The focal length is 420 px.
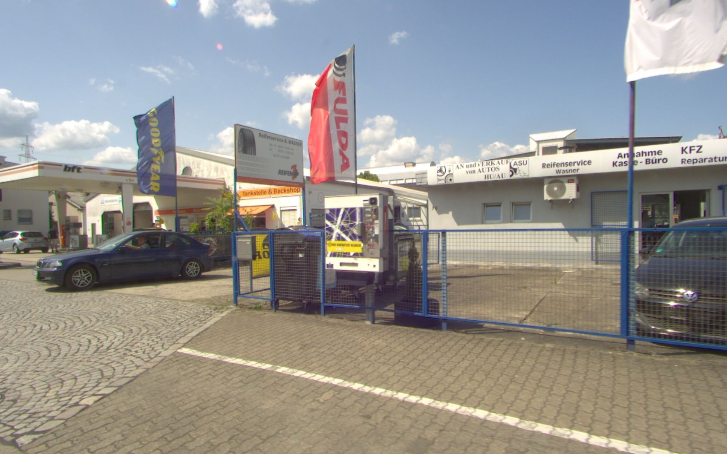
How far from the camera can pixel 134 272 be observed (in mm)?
10826

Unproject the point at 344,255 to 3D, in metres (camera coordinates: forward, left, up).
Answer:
(5.92, 0.27, -0.39)

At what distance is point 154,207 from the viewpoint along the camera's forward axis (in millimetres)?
37320

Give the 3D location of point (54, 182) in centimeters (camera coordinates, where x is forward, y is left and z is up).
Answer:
(2595, 1916, 265)

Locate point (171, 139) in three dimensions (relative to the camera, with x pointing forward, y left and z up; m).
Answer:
(15.34, 7.02, 3.06)

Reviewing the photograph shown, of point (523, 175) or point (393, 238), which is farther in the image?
point (523, 175)

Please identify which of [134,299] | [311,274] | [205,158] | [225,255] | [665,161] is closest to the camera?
[311,274]

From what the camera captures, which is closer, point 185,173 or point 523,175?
point 523,175

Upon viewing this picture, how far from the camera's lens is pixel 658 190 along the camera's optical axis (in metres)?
11.9

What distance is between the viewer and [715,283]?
3.99 m

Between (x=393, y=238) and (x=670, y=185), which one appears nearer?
(x=393, y=238)

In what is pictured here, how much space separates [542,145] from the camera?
72424mm

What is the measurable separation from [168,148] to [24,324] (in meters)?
10.0

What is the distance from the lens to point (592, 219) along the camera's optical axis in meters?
12.7

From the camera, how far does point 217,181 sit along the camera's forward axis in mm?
31643

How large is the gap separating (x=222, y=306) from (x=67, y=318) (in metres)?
2.37

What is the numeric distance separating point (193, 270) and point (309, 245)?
6.54 metres

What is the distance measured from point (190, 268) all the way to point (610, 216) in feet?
40.9

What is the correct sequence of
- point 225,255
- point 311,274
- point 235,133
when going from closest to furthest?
point 311,274 < point 235,133 < point 225,255

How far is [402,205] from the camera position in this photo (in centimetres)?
3773

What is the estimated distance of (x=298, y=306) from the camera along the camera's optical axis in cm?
807

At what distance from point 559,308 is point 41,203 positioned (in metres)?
58.0

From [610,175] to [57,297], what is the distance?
1472cm
